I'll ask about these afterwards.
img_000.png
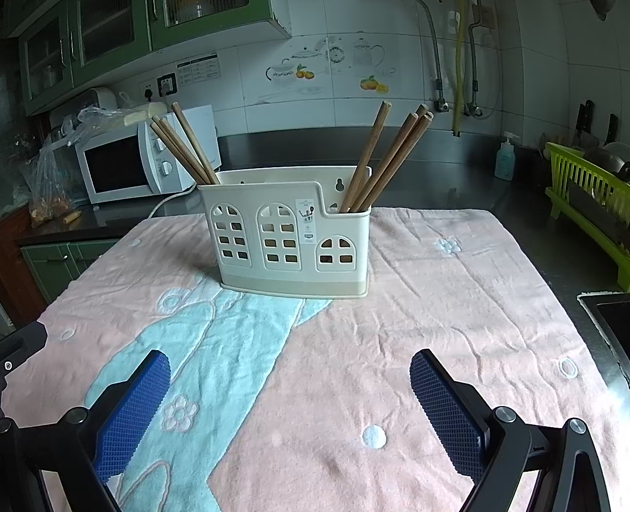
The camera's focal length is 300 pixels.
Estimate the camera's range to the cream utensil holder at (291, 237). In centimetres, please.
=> Roughly 32.6 cm
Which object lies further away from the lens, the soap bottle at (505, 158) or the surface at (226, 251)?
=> The soap bottle at (505, 158)
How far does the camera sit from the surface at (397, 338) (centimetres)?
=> Roughly 29.1 cm
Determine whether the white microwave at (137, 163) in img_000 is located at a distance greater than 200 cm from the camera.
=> No
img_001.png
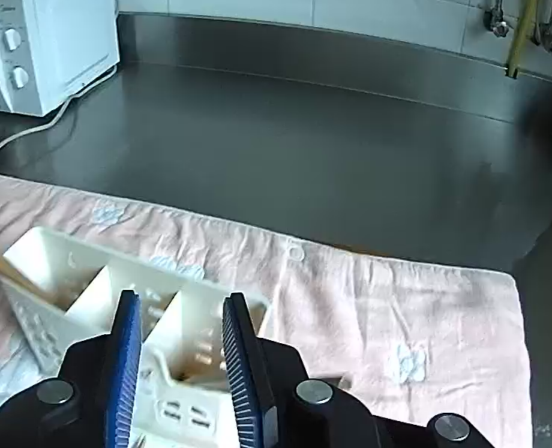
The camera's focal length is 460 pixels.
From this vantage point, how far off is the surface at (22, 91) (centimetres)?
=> Roughly 71.7 cm
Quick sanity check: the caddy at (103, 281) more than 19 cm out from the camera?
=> Yes
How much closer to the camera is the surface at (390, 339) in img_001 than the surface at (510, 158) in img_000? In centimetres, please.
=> 35.4 cm
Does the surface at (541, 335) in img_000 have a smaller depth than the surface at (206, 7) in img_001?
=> Yes
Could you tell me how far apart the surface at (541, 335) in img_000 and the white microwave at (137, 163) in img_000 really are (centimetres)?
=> Roughly 101.8 cm
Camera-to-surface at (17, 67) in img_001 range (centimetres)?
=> Roughly 68.7 cm
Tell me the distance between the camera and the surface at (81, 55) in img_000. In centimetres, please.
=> Roughly 61.2 cm
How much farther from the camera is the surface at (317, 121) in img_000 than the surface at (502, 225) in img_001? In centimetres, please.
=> 37.8 cm
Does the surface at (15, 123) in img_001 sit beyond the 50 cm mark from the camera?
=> Yes
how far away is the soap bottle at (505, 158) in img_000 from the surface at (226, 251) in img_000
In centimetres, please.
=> Roughly 92.9 cm
